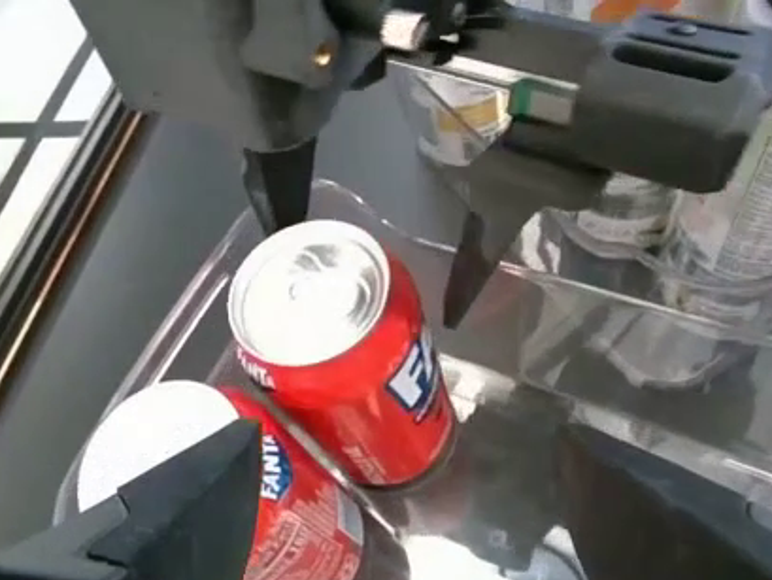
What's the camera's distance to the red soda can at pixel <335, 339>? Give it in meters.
From the lens, the red soda can at pixel <335, 339> is about 0.180 meters away.
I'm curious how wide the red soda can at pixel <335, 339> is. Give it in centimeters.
The red soda can at pixel <335, 339> is approximately 5.6 centimeters in width.
